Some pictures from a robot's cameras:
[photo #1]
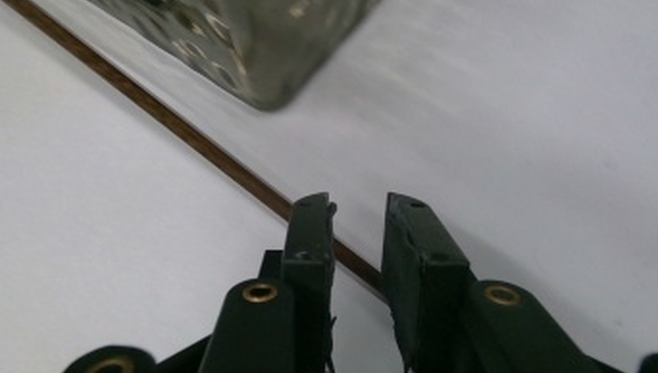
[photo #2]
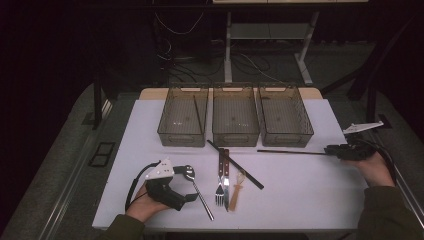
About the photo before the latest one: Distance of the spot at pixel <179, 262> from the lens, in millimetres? 134 millimetres
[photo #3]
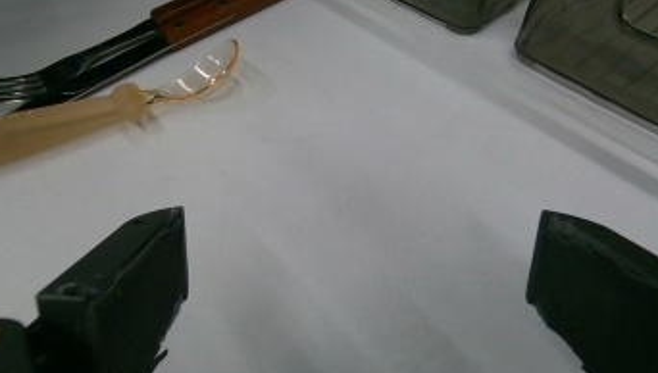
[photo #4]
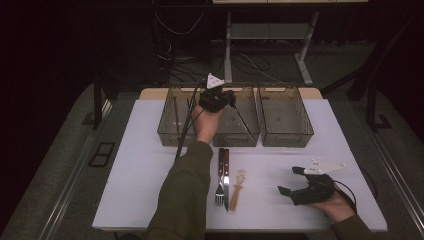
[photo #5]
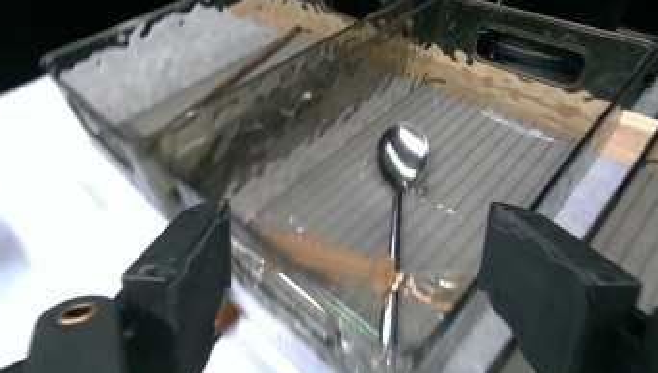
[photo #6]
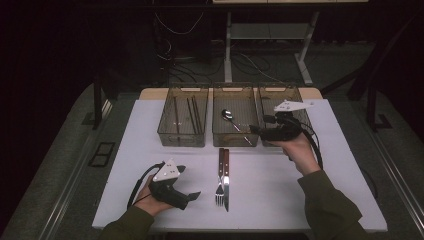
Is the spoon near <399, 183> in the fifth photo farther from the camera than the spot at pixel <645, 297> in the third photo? yes
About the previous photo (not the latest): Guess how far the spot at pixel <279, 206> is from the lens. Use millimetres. 288 millimetres
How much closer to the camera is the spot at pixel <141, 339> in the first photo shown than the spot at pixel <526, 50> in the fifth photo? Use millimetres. 1456 millimetres
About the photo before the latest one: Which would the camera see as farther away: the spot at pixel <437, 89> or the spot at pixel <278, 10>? the spot at pixel <278, 10>
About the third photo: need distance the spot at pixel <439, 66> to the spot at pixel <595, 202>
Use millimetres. 89 millimetres
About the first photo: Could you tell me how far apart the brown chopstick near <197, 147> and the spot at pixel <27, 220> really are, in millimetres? 61 millimetres
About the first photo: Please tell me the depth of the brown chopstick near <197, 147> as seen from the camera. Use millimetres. 151 millimetres
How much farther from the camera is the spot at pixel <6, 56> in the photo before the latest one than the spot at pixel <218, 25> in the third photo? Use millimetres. 253 millimetres
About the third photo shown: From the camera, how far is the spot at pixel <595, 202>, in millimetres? 148 millimetres
